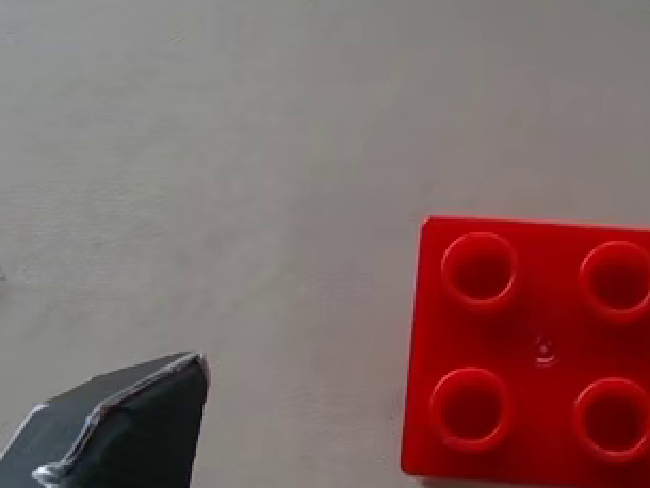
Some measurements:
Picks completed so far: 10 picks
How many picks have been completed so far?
10 picks
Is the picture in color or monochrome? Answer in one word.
Color
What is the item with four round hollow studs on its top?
A toy building block
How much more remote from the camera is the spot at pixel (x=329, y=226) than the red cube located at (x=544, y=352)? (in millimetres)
Roughly 37 millimetres.
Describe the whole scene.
A red toy building block with four round studs sits on a plain grey surface at the right, partly cut off by the edge of the photo. A dark, angular gripper finger with a shiny edge reaches in from the lower left. The rest of the surface is mostly empty.
